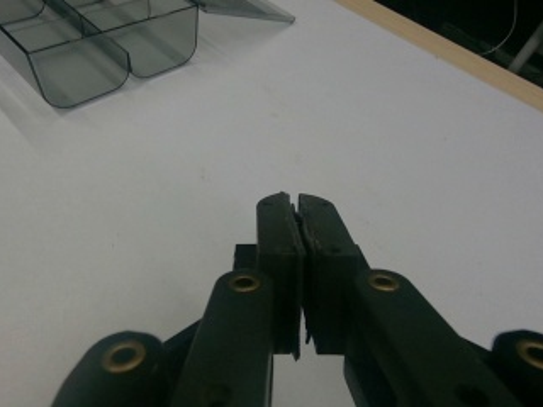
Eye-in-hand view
More than 4.2 centimeters between the camera and the spot at (289, 348)?
Yes

Give the depth of the spot at (391, 122) relative to the camera. Roughly is fine.
28 centimeters from the camera.

Pick the farther one: the spot at (48, 99) or the spot at (60, 217).
The spot at (48, 99) is the more distant one.

Distance, the spot at (323, 304) to the spot at (48, 99)? Roughly is fine.
Best guess: 22 centimeters.

